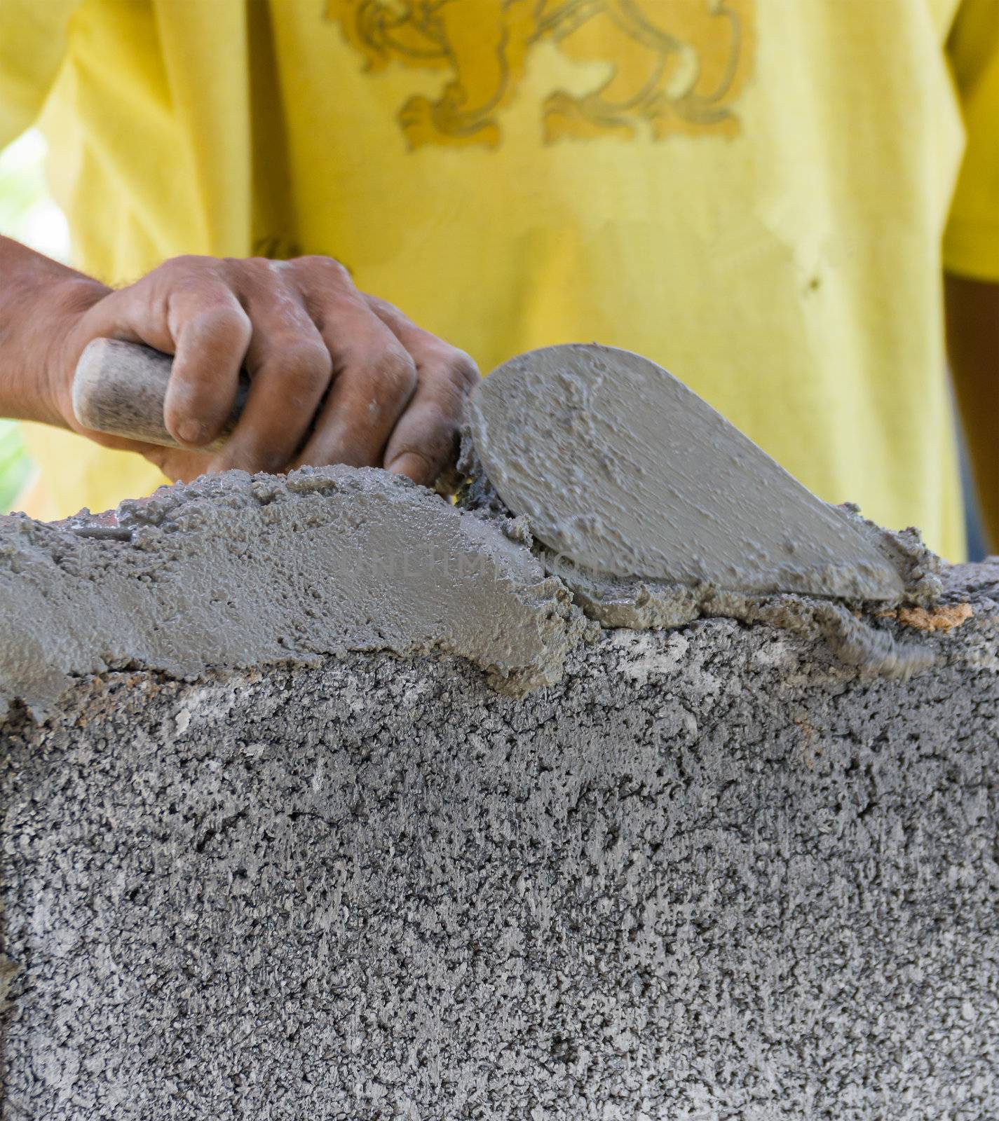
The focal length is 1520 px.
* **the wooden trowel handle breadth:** 1.0 inches
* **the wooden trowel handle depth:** 16.3 inches
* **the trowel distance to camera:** 15.6 inches
